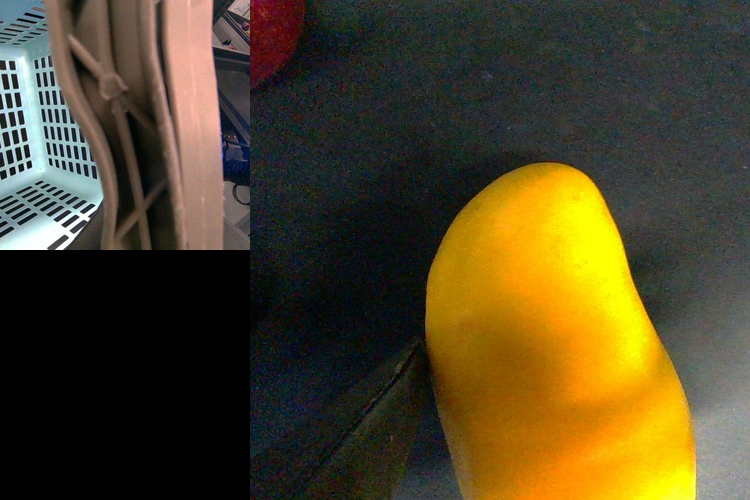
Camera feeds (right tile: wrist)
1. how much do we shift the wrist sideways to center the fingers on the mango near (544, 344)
1.0 cm to the left
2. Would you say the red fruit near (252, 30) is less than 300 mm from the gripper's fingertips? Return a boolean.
true
